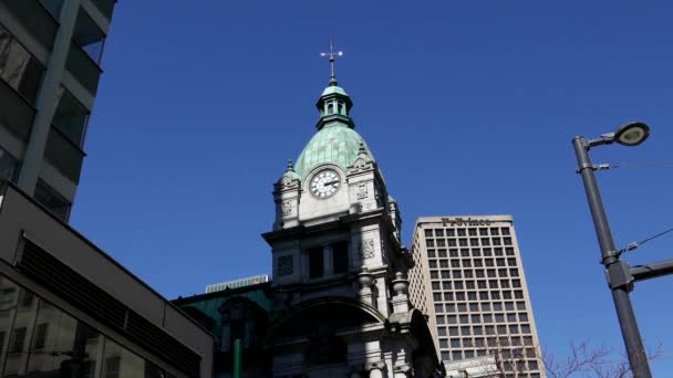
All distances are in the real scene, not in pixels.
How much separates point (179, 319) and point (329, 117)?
4316 cm

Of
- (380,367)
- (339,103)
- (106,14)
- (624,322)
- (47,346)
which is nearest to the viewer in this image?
(624,322)

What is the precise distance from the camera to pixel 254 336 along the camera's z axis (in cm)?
4794

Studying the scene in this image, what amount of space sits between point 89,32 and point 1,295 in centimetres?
1455

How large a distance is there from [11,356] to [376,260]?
3528 cm

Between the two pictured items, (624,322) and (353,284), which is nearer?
(624,322)

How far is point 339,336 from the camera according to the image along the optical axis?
143 ft

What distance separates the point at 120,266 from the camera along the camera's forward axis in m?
18.7

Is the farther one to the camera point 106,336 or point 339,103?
point 339,103

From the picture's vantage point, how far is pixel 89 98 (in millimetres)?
24938

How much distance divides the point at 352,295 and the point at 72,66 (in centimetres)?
2760

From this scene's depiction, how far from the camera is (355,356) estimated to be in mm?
43062

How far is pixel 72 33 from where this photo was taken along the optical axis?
2442 cm

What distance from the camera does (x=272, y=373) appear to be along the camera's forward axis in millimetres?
44750

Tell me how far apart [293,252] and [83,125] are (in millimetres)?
27754

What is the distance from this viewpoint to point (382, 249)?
48.7 meters

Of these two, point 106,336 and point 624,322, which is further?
point 106,336

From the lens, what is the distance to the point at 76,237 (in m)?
17.2

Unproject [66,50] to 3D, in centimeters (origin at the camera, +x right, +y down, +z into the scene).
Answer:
(-929, -479, 2358)

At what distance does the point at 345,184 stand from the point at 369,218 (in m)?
4.82

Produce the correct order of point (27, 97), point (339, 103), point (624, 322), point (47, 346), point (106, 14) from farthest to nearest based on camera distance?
1. point (339, 103)
2. point (106, 14)
3. point (27, 97)
4. point (47, 346)
5. point (624, 322)

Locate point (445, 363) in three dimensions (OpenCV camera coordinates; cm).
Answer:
(1019, 1629, 6391)

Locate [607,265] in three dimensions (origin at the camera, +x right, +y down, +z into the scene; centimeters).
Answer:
(525, 149, 1326)
